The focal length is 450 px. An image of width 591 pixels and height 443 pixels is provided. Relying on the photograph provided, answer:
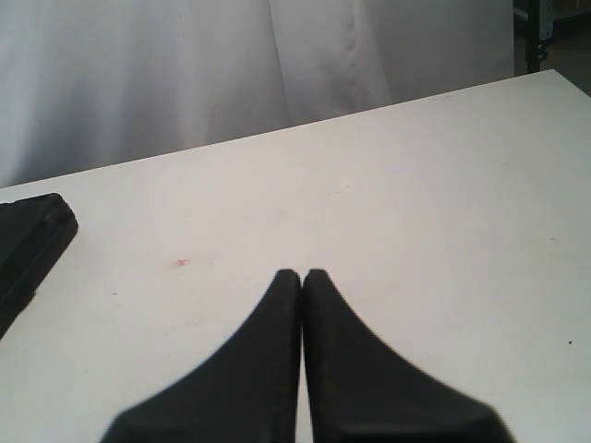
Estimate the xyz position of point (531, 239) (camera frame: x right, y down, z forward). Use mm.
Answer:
(194, 30, 375)

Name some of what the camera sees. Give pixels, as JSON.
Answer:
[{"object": "case", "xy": [28, 245]}]

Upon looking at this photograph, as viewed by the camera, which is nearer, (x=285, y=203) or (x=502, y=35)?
(x=285, y=203)

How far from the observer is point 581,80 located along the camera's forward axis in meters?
2.09

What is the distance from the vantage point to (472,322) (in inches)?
12.78

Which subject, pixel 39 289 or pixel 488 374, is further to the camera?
pixel 39 289

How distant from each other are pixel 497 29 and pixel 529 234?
1.755 feet

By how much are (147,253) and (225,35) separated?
428 millimetres

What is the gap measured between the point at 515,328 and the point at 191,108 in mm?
668

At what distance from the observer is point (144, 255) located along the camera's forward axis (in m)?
0.50

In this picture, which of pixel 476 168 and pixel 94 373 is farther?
pixel 476 168

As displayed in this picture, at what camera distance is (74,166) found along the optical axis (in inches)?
34.55

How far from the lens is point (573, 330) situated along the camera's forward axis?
0.30m

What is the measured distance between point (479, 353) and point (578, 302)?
0.08 m

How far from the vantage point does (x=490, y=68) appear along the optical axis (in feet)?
2.67

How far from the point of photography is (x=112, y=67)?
802mm

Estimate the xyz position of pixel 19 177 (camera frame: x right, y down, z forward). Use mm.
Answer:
(-517, -47, 865)

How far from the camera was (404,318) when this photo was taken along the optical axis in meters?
0.34
